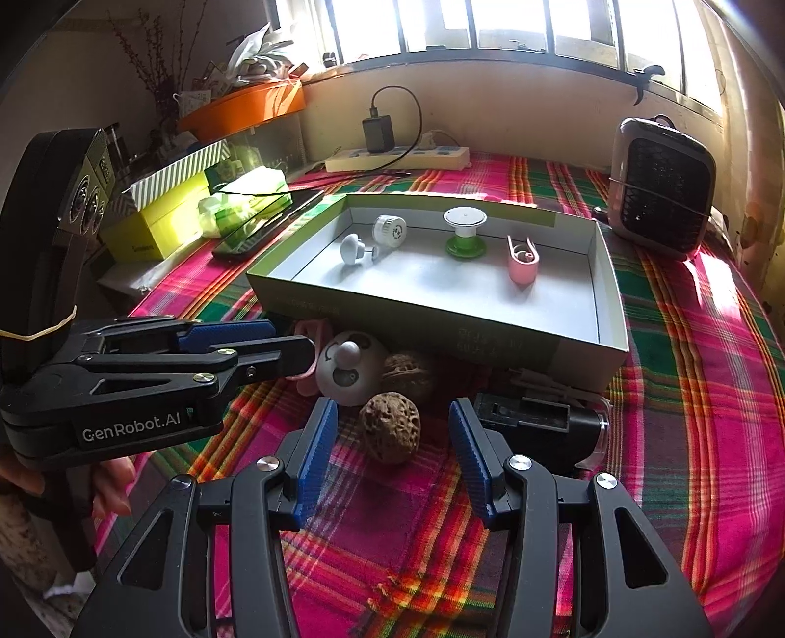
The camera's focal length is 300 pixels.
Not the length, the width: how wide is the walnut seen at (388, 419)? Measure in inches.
Just about 1.0 inches.
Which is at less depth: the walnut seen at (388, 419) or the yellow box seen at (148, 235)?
That's the walnut.
